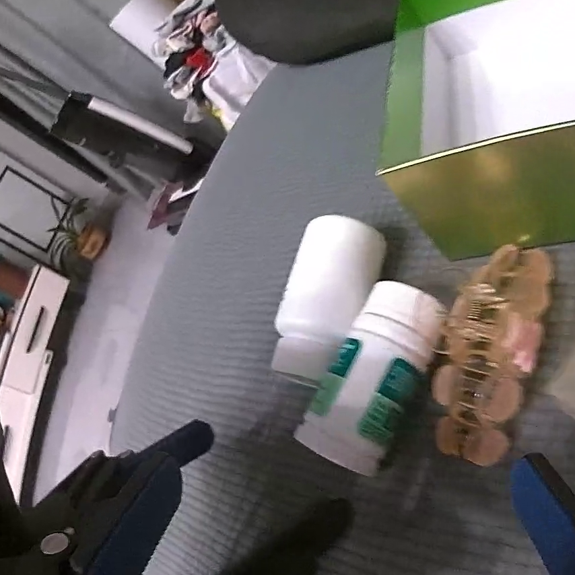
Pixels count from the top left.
For the teal-label bottle @ (368,376), is its width over 2 cm?
Yes.
How long is the teal-label bottle @ (368,376), measured along its longest visible side? Answer in cm. Leave out the unit.
7.8
Depth reading at the teal-label bottle @ (368,376)? Answer in cm. Leave out the unit.
16.1
